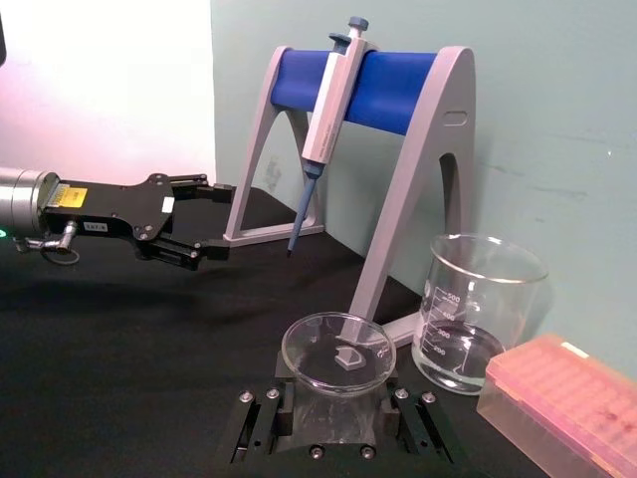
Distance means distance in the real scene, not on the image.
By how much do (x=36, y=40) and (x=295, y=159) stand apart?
23.52 inches

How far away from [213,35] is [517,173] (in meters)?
0.84

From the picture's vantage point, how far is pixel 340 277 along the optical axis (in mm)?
511

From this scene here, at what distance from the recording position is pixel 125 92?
900 millimetres

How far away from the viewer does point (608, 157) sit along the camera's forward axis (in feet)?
0.97

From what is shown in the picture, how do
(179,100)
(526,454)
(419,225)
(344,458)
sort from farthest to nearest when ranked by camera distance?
(179,100) > (419,225) > (526,454) > (344,458)

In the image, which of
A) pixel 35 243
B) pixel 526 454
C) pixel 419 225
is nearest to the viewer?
pixel 526 454

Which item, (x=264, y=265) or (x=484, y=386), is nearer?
(x=484, y=386)

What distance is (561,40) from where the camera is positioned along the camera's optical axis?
310 millimetres

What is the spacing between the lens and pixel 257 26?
0.75 metres

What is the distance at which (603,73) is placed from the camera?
0.951 feet

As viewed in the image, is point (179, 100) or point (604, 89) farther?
point (179, 100)

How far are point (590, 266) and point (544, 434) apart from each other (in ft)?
0.46

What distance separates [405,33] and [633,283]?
33.7cm

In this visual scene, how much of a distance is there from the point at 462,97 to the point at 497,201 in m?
0.12

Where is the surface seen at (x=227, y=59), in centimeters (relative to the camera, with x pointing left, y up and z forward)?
(20.3, 41.3, 89.4)

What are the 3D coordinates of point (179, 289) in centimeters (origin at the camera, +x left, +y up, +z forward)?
(15.7, -5.8, 45.1)

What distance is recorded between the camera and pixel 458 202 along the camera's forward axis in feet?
1.18

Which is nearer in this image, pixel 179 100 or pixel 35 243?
pixel 35 243

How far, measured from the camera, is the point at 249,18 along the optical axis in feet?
2.52

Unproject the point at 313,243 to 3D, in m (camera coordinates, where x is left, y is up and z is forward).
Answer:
(0.005, -0.007, 0.602)

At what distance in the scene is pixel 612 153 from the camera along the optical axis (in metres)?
0.29

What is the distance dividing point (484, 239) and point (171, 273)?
1.172ft
